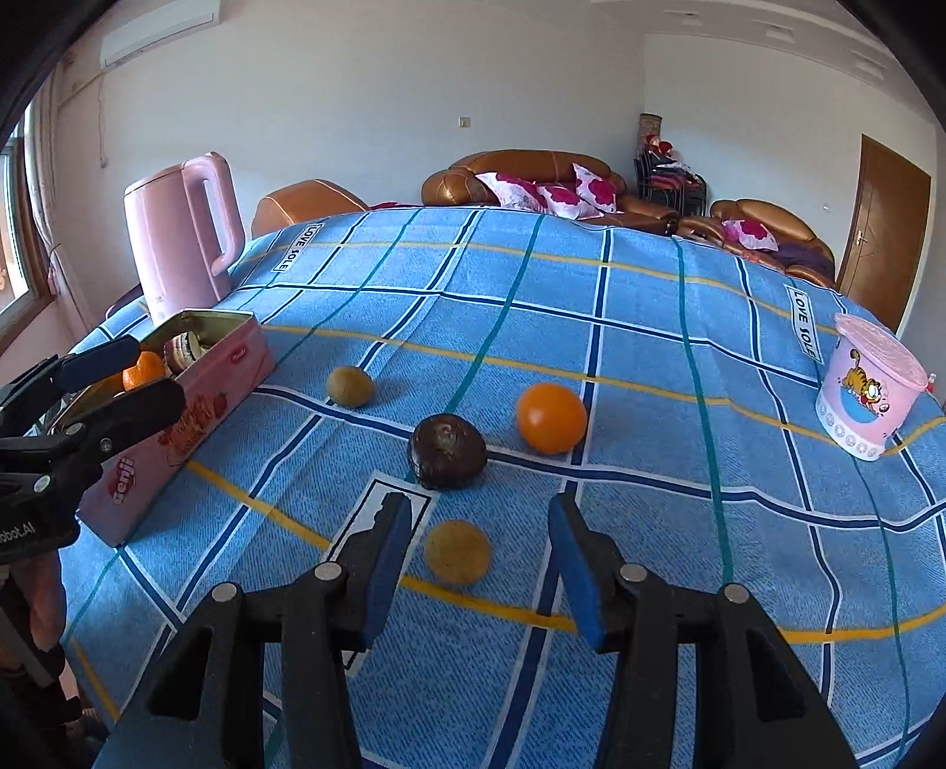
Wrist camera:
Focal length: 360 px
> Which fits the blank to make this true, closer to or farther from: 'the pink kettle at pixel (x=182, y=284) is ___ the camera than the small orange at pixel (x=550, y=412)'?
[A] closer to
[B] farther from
[B]
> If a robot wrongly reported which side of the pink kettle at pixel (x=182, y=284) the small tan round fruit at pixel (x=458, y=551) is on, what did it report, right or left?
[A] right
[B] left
[B]
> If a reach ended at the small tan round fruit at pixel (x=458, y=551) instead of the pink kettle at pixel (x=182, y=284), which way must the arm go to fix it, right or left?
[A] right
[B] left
[B]
